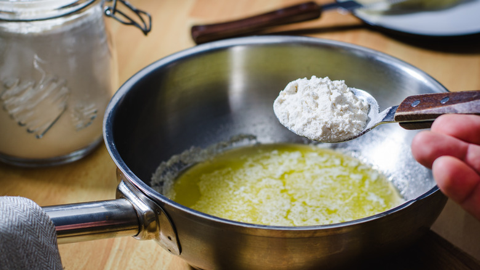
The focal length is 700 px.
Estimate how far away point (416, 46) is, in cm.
54.2
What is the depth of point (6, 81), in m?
0.384
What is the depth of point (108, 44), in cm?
41.7
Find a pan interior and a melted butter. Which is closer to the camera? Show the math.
Pan interior: pixel (249, 96), depth ≈ 45.7 cm
Melted butter: pixel (285, 186), depth ≈ 40.7 cm
Compare the depths: 40.7 < 45.7
Closer: melted butter
